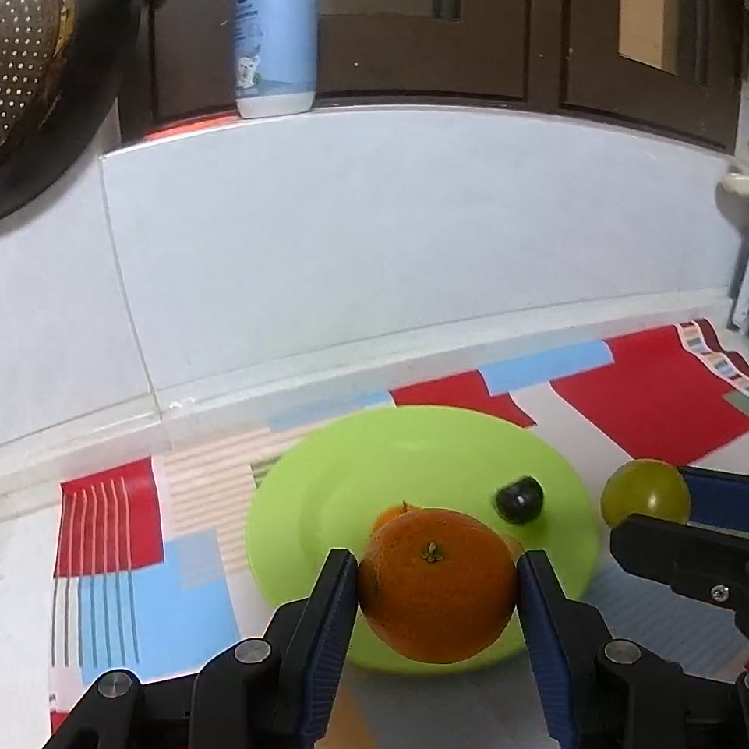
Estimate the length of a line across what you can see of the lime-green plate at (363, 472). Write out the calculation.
Physical size ≈ 21.9 cm
Edge pixels: (250, 508), (587, 499)
Apparent size = √((587 - 250)² + (508 - 499)²) = 337 px
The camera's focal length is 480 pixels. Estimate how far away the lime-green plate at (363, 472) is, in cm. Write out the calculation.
Distance = focal length × physical size / apparent size = 480 × 21.9 / 337 = 31.2 cm
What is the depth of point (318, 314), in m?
0.354
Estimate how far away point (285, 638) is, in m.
0.087
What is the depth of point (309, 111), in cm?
27.4
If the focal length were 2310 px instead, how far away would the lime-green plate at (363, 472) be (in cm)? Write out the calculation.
Distance = focal length × physical size / apparent size = 2310 × 21.9 / 337 = 150.1 cm
